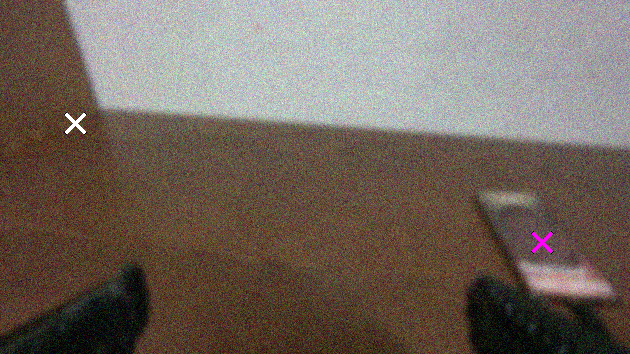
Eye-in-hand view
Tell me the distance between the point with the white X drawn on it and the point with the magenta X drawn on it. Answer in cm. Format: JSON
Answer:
{"estimate_cm": 75.3}
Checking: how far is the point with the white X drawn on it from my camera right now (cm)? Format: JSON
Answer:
{"estimate_cm": 61.3}
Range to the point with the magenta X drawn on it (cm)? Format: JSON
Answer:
{"estimate_cm": 34.5}
